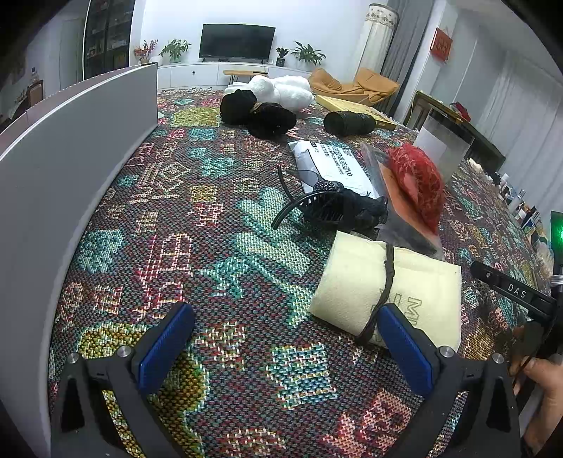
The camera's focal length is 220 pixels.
Pick the farther one: the point at (184, 195) or the point at (258, 116). Answer: the point at (258, 116)
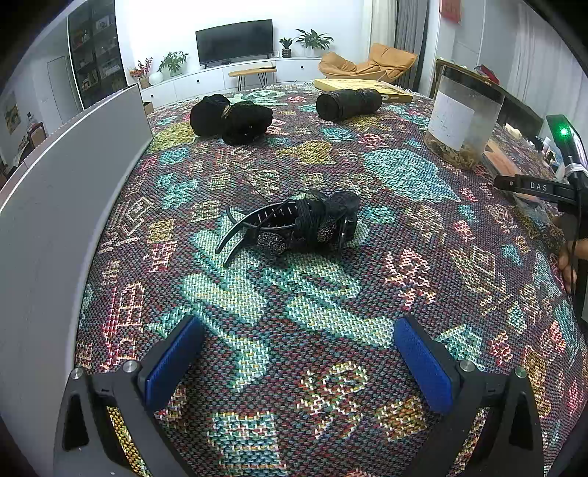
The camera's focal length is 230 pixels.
Pick the farther one: the point at (152, 151) or the point at (329, 240). Answer: the point at (152, 151)
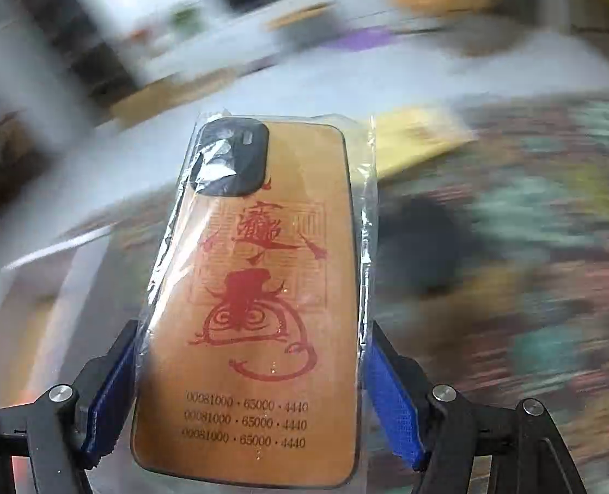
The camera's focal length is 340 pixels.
Pick the farther one: the point at (474, 179) or the point at (402, 486). Answer: the point at (474, 179)
